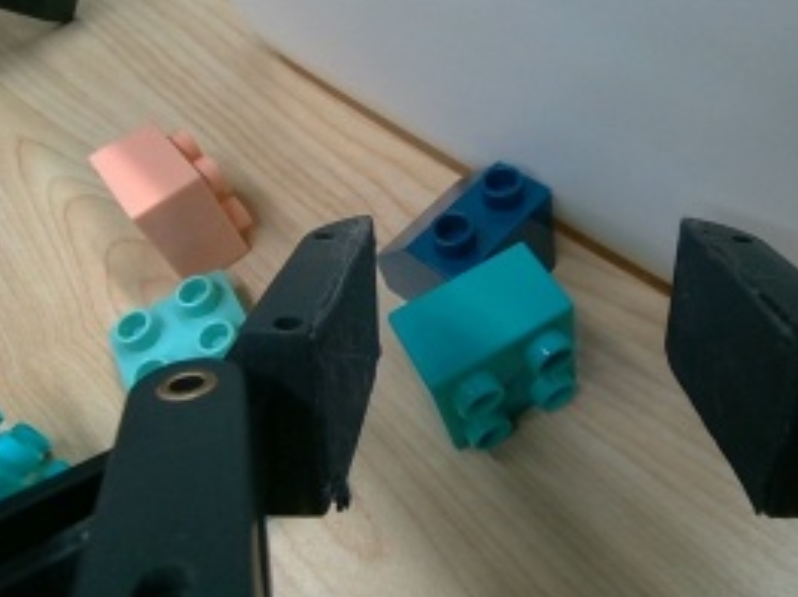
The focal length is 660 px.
Q: Does the width of the teal block located at (483, 331) exceed 0.6 inches? (yes/no)
A: yes
Q: The orange block located at (162, 180) — how long is it (inches)? Number only.
A: 1.7
Q: Quick check: width of the orange block located at (162, 180) (inches)? Number only.
A: 0.9
Q: Estimate the camera's range to the teal block located at (483, 331). Use inches. Number only.
A: 4.9
